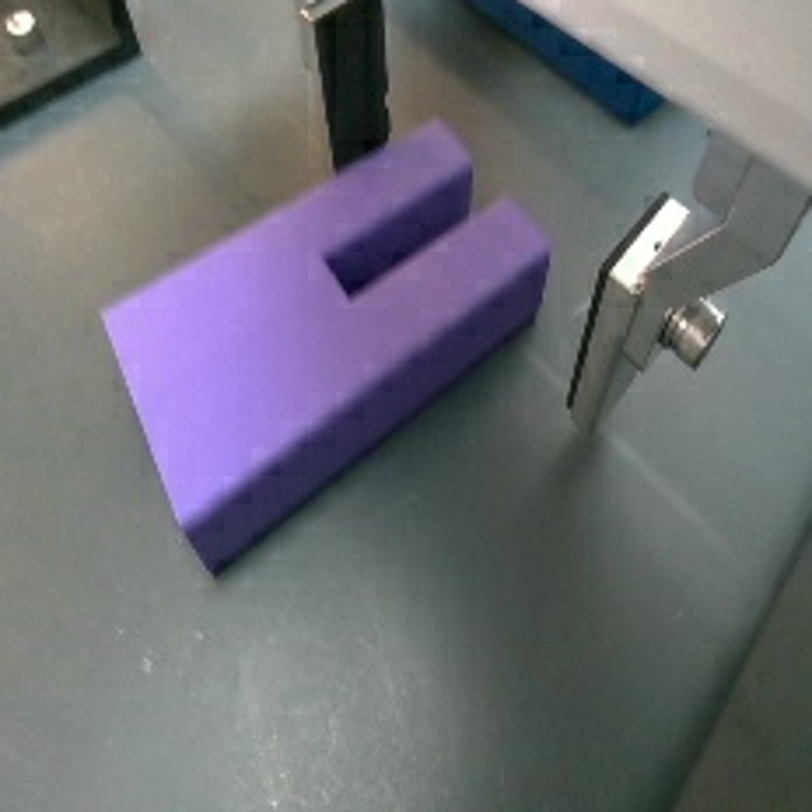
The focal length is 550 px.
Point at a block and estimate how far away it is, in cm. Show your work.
Position in the image: (278, 355)
Edge pixels: (151, 449), (468, 201)
Size in the image = √((468 − 151)² + (449 − 201)²) = 402 px
Real size ≈ 9.8 cm
Depth = focal length × real size ÷ size in the image = 550 × 9.8 ÷ 402 = 13.4 cm
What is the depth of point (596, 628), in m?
0.119
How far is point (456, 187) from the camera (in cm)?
15.7
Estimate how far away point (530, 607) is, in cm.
12.1
